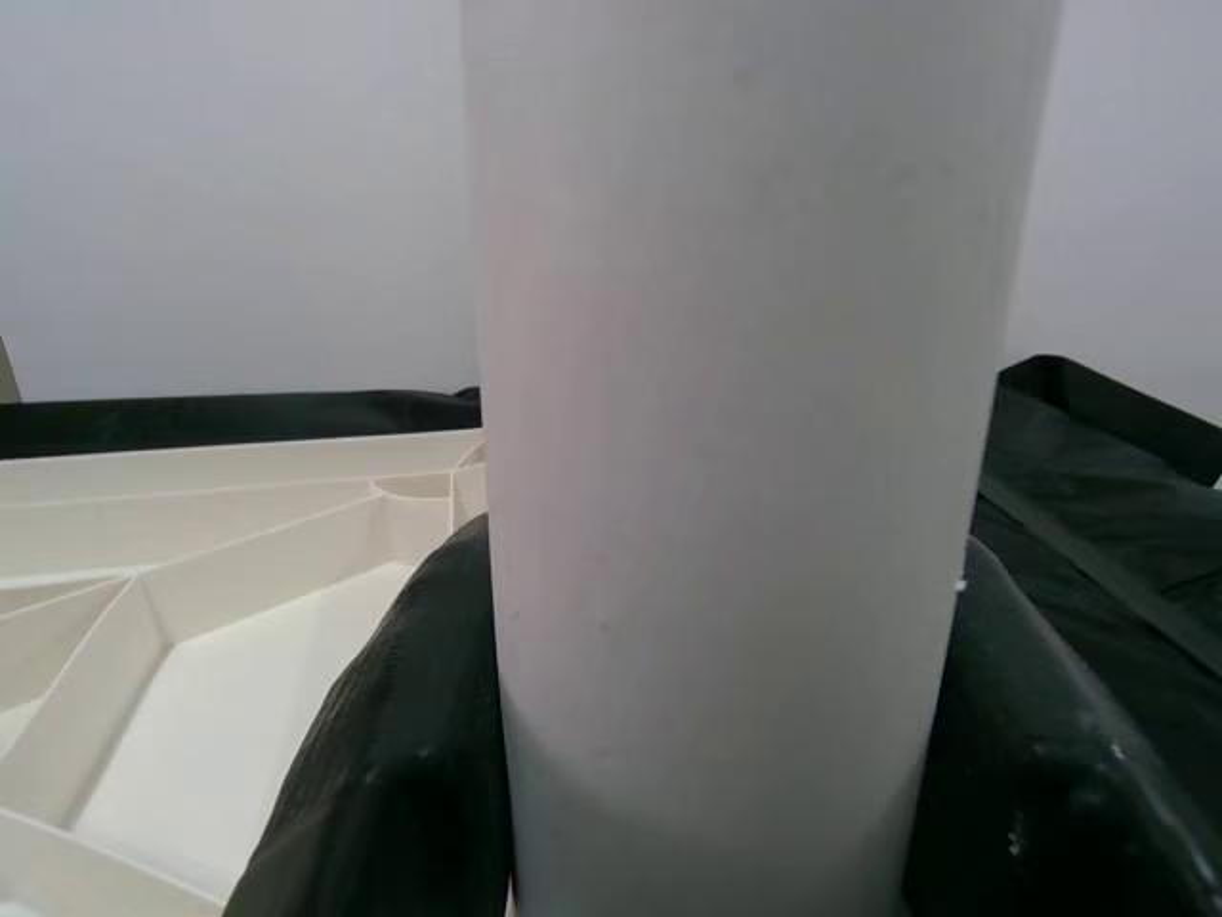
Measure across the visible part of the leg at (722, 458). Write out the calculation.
Real size ~ 3.7 cm
Opposite edges: (487, 458), (980, 458)
Size in pixels = 980 - 487 = 493 px
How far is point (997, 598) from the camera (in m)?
0.064
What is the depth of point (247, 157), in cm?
46.1
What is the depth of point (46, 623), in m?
0.279
